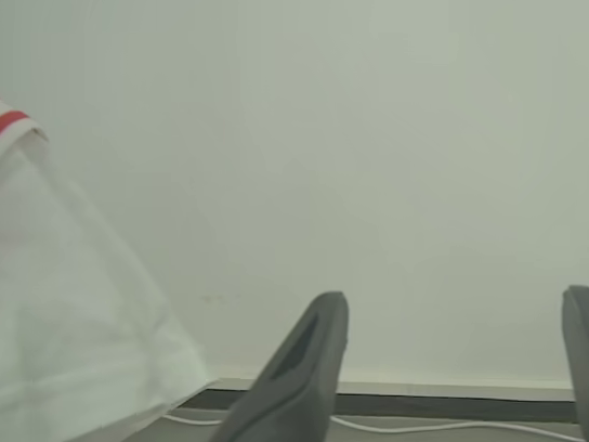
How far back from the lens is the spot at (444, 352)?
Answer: Roughly 27.8 inches.
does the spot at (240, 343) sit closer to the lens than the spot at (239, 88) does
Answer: no
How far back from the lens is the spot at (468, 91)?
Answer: The spot at (468, 91) sits about 21.2 inches away.
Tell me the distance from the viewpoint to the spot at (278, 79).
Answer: Depth: 24.4 inches.
